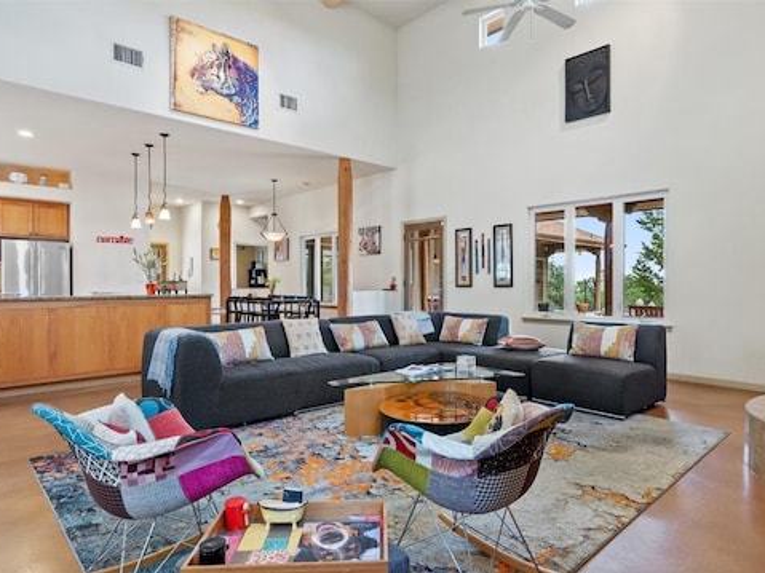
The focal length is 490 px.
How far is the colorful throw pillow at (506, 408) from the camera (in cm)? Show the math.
Edges: (512, 388), (493, 431)
True size ≈ 20.1 cm
Apparent size = √((512 − 493)² + (431 − 388)²) = 47 px
Distance = focal length × true size ÷ apparent size = 490 × 20.1 ÷ 47 = 209.6 cm
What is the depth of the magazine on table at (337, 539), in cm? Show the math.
Edges: (299, 540), (383, 538)
True size ≈ 26.0 cm
Apparent size = √((383 − 299)² + (540 − 538)²) = 84 px
Distance = focal length × true size ÷ apparent size = 490 × 26.0 ÷ 84 = 151.7 cm
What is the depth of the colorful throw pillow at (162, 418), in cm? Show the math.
Edges: (135, 400), (194, 432)
True size ≈ 31.7 cm
Apparent size = √((194 − 135)² + (432 − 400)²) = 67 px
Distance = focal length × true size ÷ apparent size = 490 × 31.7 ÷ 67 = 231.8 cm
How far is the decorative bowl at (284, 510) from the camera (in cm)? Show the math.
Edges: (258, 506), (306, 506)
True size ≈ 15.9 cm
Apparent size = 306 − 258 = 48 px
Distance = focal length × true size ÷ apparent size = 490 × 15.9 ÷ 48 = 162.3 cm
